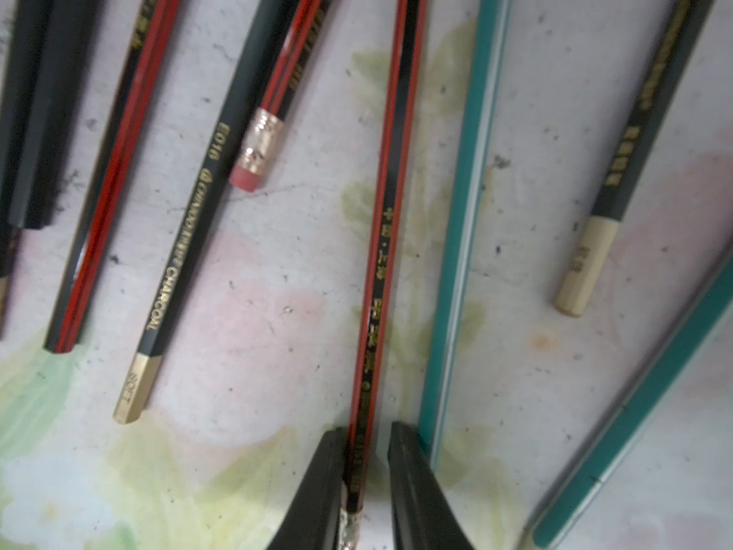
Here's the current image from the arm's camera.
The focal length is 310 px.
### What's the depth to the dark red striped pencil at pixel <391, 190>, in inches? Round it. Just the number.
3

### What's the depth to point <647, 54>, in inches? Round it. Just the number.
3

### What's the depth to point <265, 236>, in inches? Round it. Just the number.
3

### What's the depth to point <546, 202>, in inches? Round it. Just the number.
3

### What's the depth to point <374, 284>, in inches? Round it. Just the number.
3

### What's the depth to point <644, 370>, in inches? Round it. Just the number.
4

